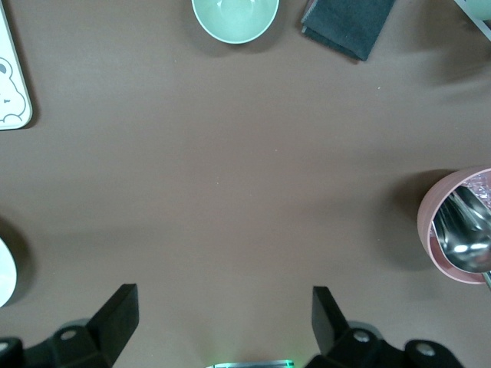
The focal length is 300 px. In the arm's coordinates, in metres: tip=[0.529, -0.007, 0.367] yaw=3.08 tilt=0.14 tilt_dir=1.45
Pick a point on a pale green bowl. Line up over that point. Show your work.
Pale green bowl: at (232, 21)
Going straight down, the gripper lands at: (240, 166)
Error right in the image ≈ -0.009 m
Error up in the image ≈ 0.229 m
Image right, in the arm's axes = (cos(yaw), sin(yaw)) = (cos(3.08), sin(3.08)) = (-0.998, 0.062)
Image up, in the arm's axes = (-sin(yaw), cos(yaw)) = (-0.062, -0.998)
Move = error right × image right + error up × image up = -0.009 × (-0.998, 0.062) + 0.229 × (-0.062, -0.998) = (-0.005, -0.229) m
New position = tip + move = (0.529, -0.007) + (-0.005, -0.229) = (0.524, -0.236) m
Distance to move = √((-0.005)² + (-0.229)²) = 0.229 m
Lined up to begin with (within 0.02 m)? 0.229 ≥ 0.02, so no
